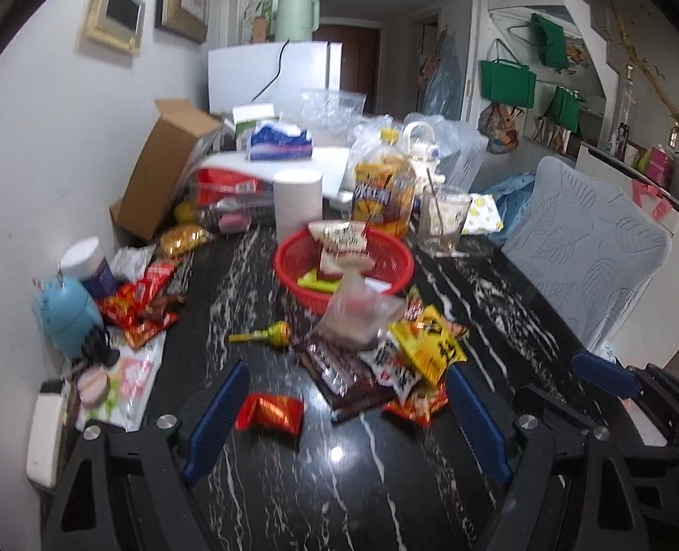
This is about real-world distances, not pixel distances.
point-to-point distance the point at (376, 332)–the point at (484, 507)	20.7 cm
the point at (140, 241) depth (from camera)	50.3 cm
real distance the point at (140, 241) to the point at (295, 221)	36.1 cm
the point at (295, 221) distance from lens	43.1 cm
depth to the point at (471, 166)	65.2 cm
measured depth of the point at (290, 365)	30.4 cm
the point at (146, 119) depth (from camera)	53.3 cm
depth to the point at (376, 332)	27.2 cm
